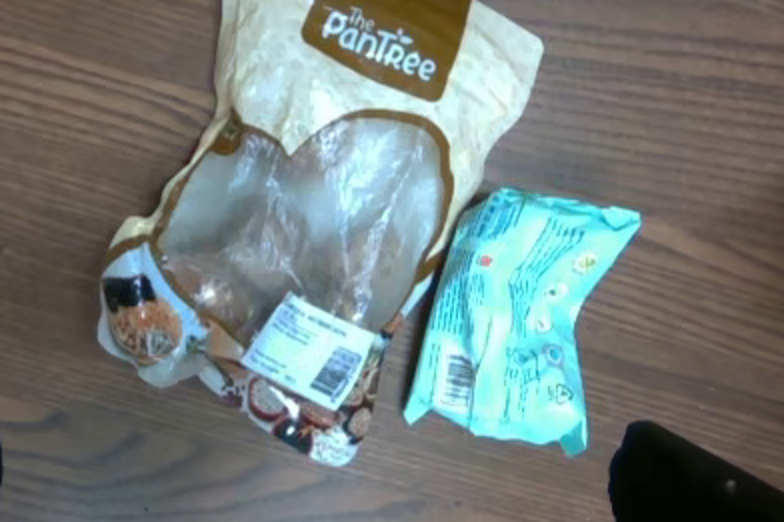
**Were the photo reflected across its vertical midline, where would the beige Pantree snack bag at (x=265, y=279) end up, right or left?**
Right

**Would the test x < width / 2 evaluate to true for the teal packet at (x=541, y=245)?**
No

**After exchanging the two side halves of this picture, would the right half contain the part of the beige Pantree snack bag at (x=265, y=279)?**
Yes

